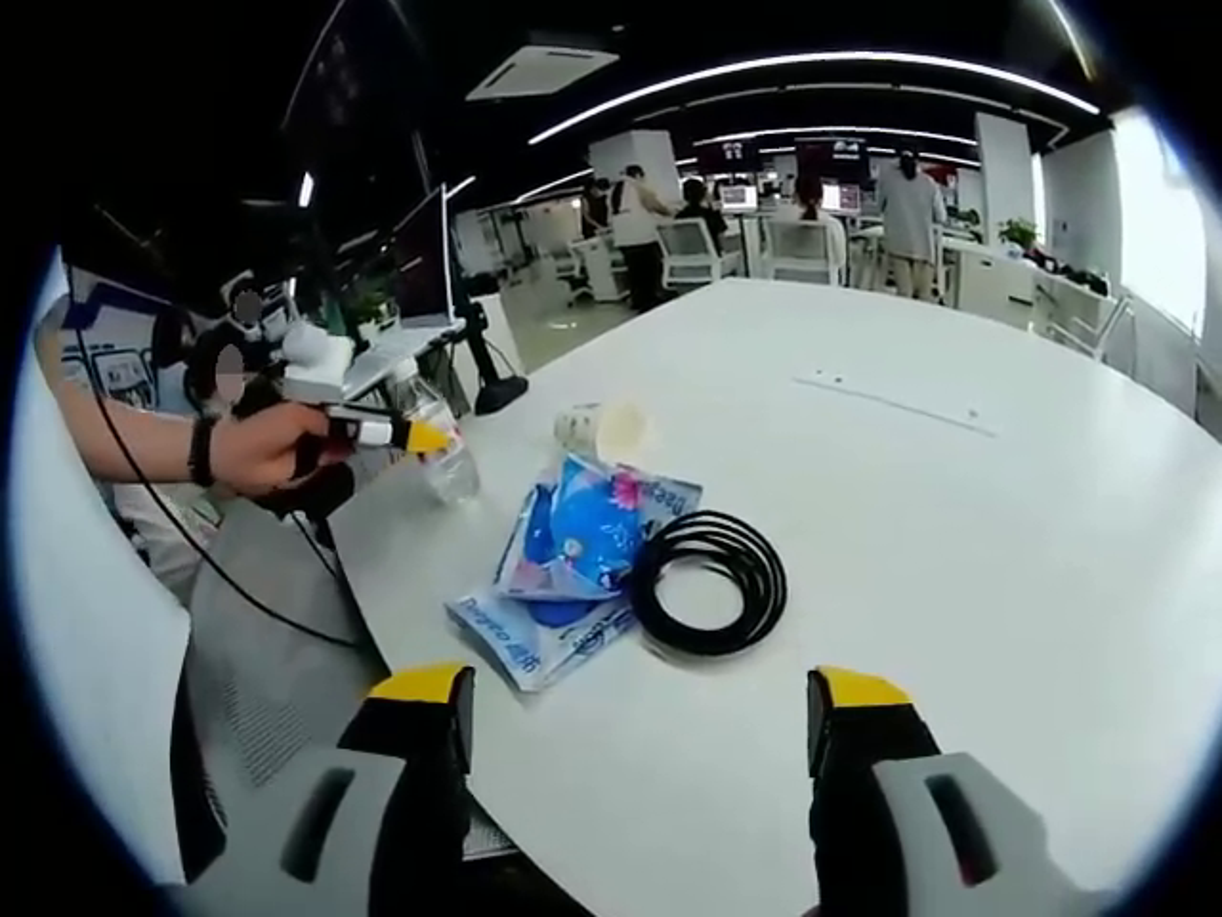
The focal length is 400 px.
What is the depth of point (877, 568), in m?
0.264
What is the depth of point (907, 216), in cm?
168.3
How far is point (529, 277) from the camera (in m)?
4.602
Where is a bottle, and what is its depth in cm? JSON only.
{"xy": [451, 472], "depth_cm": 40.3}
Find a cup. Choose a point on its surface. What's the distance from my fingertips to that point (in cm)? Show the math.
Where the fingertips would meet: at (664, 643), depth ≈ 12.8 cm
Cup: at (604, 430), depth ≈ 40.1 cm
Forward = object depth - fingertip depth = 40.1 - 12.8 = 27.3 cm
Right of the fingertips ≈ -3.8 cm
Down from the fingertips ≈ -10.4 cm
Distance = √(forward² + right² + down²) = √(27.3² + (-3.8)² + (-10.4)²) = 29.5 cm
